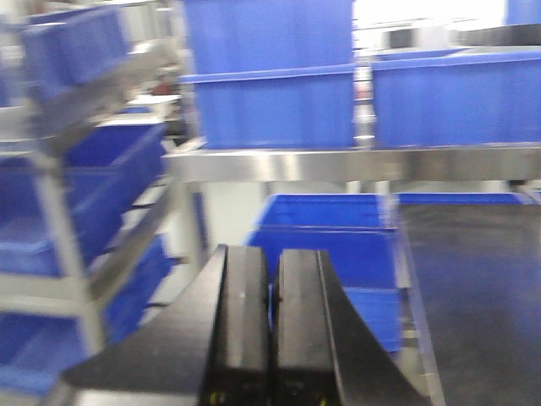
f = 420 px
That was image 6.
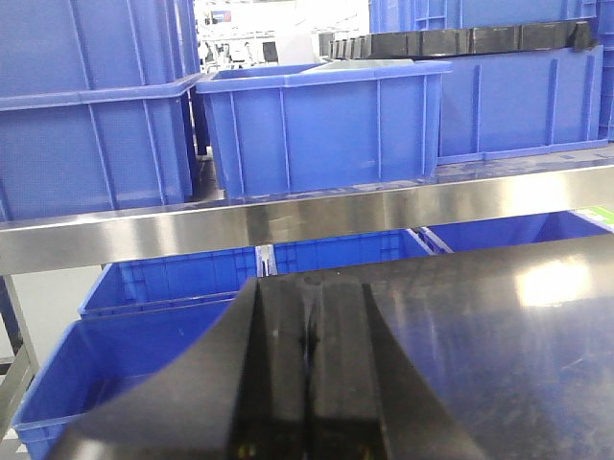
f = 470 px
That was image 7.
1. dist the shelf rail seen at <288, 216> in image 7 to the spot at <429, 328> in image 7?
around 22.2 cm
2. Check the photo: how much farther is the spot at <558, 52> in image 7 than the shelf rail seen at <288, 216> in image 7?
around 13.3 cm
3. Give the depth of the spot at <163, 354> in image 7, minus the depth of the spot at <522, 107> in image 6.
38.7 cm
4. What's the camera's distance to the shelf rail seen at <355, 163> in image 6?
around 76.8 cm
